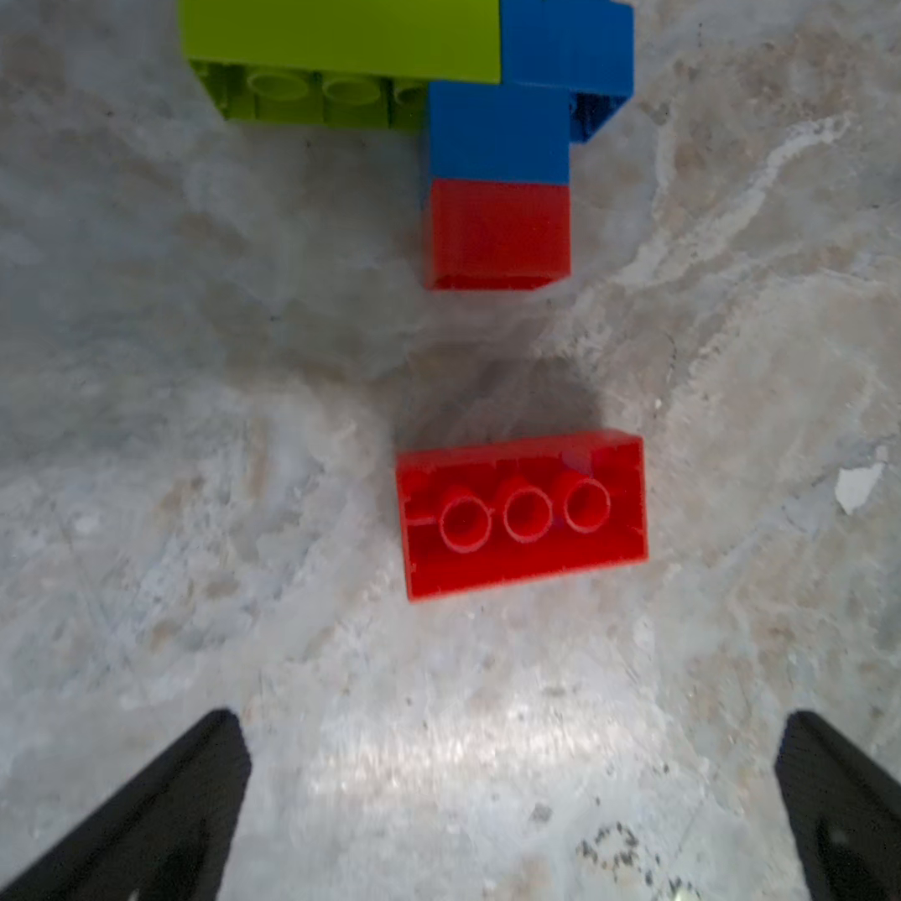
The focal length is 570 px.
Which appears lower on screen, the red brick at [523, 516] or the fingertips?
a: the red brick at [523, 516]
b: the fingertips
b
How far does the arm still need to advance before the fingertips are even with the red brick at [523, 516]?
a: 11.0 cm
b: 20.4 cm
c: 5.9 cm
c
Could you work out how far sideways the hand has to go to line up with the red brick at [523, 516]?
right 0.3 cm
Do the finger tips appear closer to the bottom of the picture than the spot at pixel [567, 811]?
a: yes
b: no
b
